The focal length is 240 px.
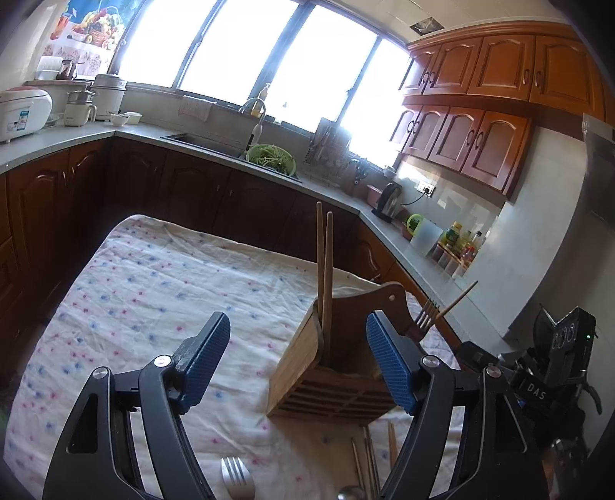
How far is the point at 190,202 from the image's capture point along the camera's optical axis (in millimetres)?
1123

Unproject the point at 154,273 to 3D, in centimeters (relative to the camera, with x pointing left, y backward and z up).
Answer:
(23.0, -33.8, -3.4)

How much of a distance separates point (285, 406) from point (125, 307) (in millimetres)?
242

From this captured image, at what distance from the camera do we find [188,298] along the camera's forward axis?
33.1cm

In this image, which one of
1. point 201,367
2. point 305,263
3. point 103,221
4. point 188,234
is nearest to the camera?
point 201,367

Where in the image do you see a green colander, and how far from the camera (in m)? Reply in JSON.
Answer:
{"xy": [271, 158], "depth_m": 1.329}

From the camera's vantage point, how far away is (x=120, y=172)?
0.95m

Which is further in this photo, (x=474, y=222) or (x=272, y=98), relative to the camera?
(x=272, y=98)

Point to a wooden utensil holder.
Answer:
(338, 365)

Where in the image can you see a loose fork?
[235, 477]

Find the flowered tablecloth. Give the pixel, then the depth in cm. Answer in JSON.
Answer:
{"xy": [154, 292], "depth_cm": 30.5}

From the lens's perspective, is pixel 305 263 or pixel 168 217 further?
pixel 168 217

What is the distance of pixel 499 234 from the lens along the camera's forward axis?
726 mm

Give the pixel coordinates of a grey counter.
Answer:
[338, 192]

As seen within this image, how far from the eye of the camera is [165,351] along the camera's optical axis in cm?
23.9

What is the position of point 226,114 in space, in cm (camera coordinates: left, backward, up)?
(47.3, -137.4, 94.4)

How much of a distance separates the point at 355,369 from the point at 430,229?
98.4cm

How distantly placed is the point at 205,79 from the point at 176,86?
0.24 m

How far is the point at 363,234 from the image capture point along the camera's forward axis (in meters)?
1.17

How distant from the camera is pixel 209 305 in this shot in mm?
338

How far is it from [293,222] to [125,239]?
0.96m

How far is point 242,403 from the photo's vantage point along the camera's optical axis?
22.8 cm
